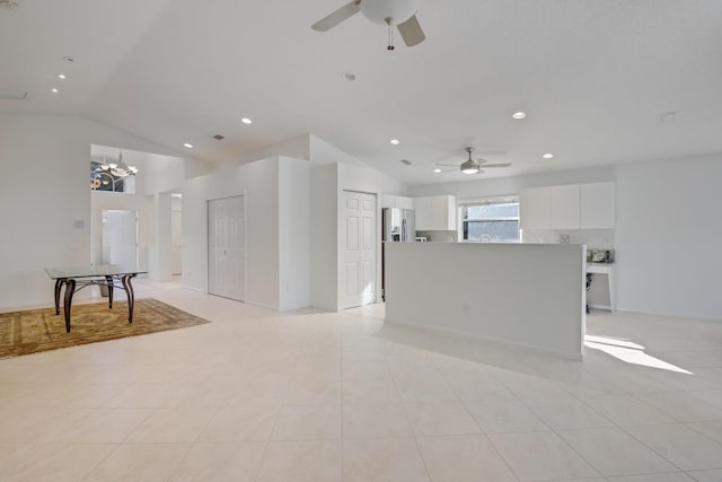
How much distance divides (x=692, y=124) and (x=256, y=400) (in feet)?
20.0

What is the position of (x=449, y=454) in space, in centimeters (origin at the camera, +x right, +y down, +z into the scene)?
(53, 128, 201)

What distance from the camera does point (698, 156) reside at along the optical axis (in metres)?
5.28

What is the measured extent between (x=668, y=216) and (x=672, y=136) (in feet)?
4.87

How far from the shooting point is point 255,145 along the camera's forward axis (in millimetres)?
7250

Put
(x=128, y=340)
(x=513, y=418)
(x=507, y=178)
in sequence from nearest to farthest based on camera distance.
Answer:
(x=513, y=418) < (x=128, y=340) < (x=507, y=178)

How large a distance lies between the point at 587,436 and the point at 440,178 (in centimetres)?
623

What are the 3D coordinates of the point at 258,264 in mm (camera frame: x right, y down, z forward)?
(-1862, 432, 6105)

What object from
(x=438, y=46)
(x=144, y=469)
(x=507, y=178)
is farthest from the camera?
(x=507, y=178)

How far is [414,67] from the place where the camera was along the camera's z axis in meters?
3.93

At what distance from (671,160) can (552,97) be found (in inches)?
122

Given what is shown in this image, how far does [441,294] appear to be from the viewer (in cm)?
452

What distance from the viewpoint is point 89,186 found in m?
6.81

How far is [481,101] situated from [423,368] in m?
3.41

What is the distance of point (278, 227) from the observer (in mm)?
5723

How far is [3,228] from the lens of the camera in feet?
19.6

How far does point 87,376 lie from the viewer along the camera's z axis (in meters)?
3.15

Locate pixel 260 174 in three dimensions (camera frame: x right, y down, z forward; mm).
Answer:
(-1833, -1208, 6078)

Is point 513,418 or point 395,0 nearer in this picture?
point 395,0

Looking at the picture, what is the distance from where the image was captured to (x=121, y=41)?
164 inches

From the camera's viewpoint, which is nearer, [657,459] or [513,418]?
[657,459]

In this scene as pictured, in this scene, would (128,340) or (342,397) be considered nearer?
(342,397)

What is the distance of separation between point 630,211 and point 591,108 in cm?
263
